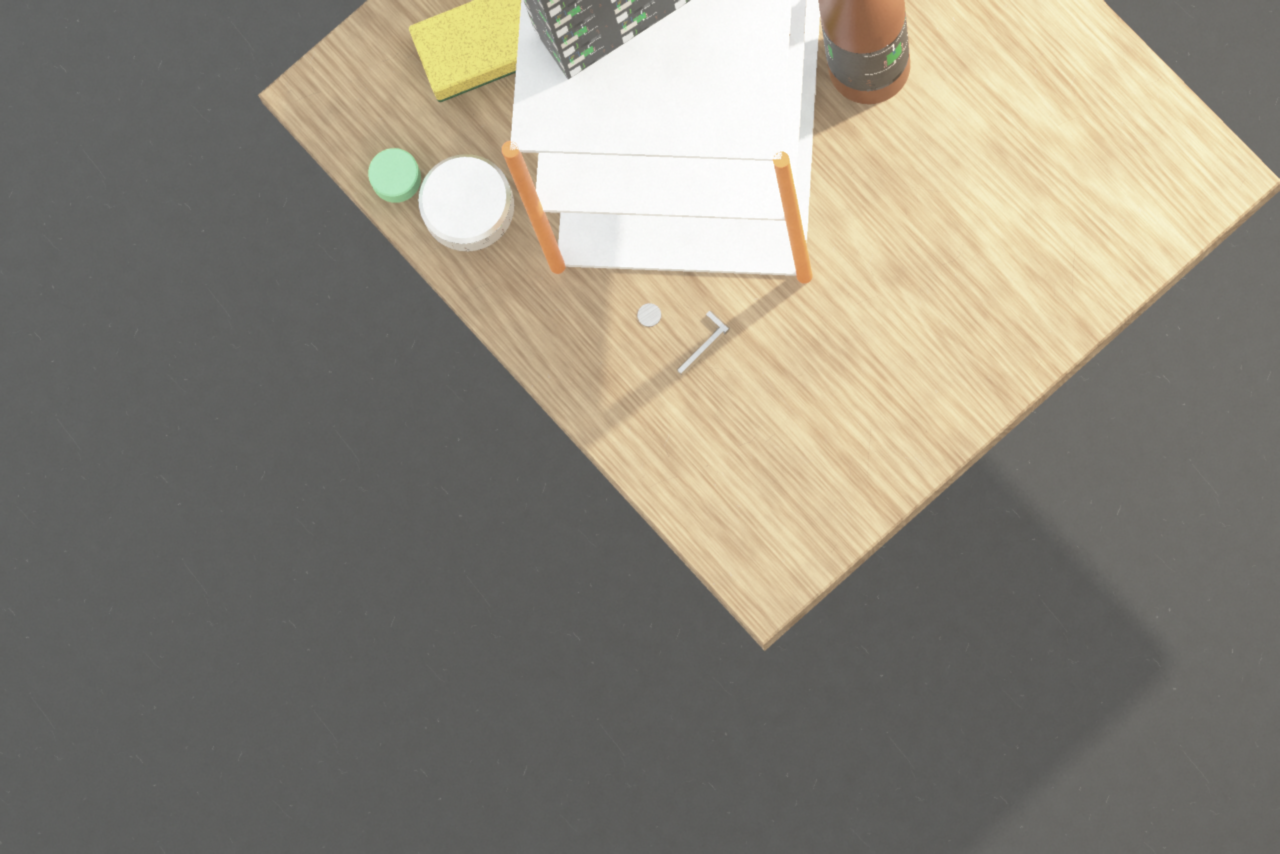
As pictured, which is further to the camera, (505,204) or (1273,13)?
(1273,13)

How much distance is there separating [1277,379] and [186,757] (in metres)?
1.236

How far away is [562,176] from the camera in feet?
12.645

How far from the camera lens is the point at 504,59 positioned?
4046mm

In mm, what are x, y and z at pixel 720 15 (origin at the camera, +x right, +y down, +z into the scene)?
(67, -345, 3685)

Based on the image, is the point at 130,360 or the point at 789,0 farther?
the point at 130,360

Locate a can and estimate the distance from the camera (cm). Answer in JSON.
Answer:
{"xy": [466, 202], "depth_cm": 401.7}

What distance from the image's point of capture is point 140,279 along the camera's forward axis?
15.884ft

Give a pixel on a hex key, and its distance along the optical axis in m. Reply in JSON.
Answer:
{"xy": [706, 343], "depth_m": 3.995}

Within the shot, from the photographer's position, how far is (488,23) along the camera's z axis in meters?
4.055

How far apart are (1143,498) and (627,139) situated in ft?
3.931

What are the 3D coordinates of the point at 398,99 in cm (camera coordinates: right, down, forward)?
(-22.4, -30.4, 408.3)

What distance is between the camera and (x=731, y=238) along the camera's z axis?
4.016 m

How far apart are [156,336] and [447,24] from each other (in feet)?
2.908

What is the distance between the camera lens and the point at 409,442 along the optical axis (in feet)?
15.655

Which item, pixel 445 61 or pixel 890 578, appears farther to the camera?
pixel 890 578

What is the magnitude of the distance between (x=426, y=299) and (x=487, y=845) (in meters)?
0.605

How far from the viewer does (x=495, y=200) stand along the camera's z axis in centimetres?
401.5

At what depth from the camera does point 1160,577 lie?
15.301 ft
